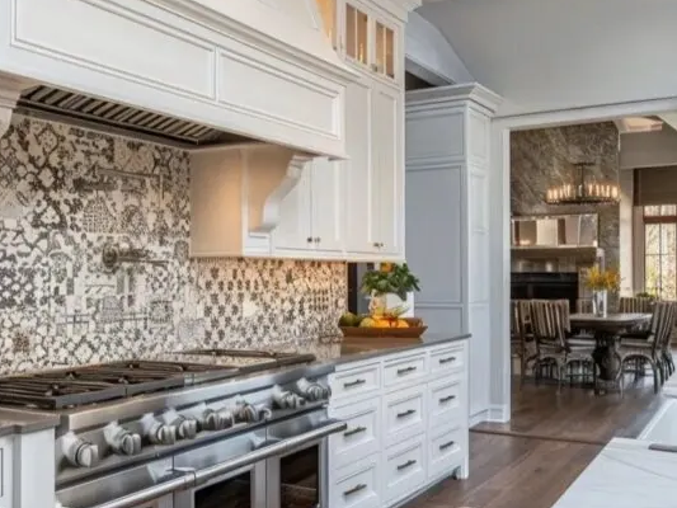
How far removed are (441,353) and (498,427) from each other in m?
2.23

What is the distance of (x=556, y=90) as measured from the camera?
638 cm

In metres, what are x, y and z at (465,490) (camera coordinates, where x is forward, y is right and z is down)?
(4.45, 0.71, 1.33)

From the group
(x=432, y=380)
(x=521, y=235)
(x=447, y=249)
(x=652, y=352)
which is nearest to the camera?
(x=432, y=380)

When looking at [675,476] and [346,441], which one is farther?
[346,441]

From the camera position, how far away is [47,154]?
2777 millimetres

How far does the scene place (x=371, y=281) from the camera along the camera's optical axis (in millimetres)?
4561

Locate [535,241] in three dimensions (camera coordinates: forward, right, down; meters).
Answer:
(12.55, 3.06, -0.18)

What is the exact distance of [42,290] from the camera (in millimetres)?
2743

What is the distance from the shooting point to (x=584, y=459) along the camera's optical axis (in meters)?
5.23

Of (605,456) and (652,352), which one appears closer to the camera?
(605,456)

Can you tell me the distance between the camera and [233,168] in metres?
3.43

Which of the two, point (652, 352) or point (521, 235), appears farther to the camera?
point (521, 235)

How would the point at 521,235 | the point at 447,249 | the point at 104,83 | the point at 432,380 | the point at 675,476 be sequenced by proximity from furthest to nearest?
the point at 521,235 > the point at 447,249 > the point at 432,380 > the point at 104,83 > the point at 675,476

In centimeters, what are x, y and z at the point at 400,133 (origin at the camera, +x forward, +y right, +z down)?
(471, 36, -70)

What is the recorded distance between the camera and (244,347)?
3823 millimetres

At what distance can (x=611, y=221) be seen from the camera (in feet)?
41.8

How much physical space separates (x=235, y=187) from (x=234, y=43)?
0.74m

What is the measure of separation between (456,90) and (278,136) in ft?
11.1

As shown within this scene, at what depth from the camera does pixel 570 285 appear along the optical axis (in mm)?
12177

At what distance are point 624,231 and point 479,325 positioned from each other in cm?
784

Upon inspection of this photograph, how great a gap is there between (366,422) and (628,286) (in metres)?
11.0

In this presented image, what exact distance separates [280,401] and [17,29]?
5.03ft
